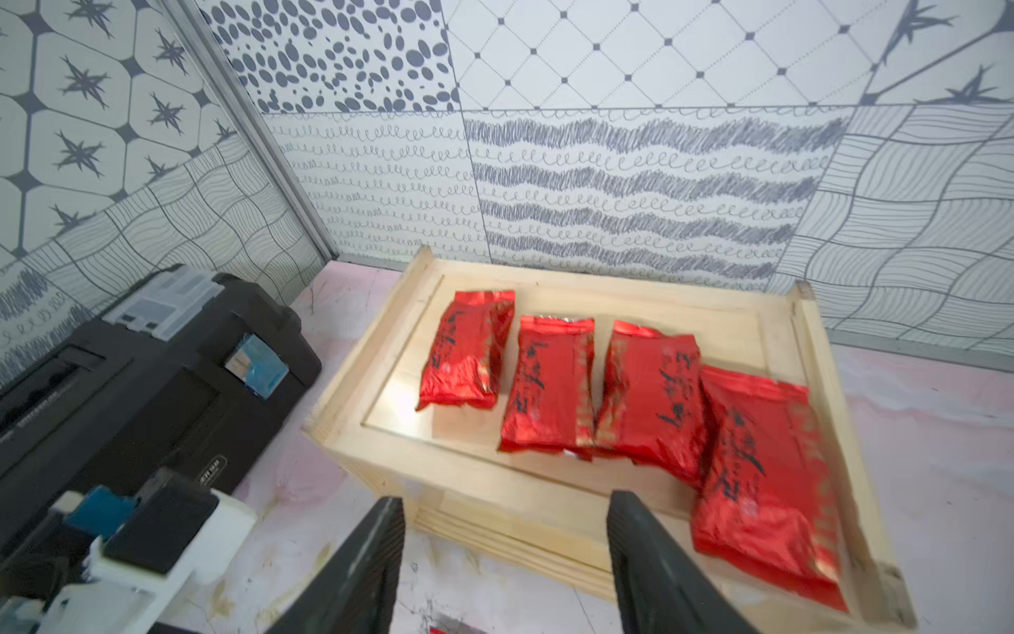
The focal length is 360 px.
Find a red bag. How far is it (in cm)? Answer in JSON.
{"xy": [547, 419], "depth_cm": 20.5}
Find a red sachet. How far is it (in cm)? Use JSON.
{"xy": [466, 353], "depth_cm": 23.4}
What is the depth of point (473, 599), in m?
0.347
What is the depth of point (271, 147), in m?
0.623
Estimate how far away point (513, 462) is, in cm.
21.6
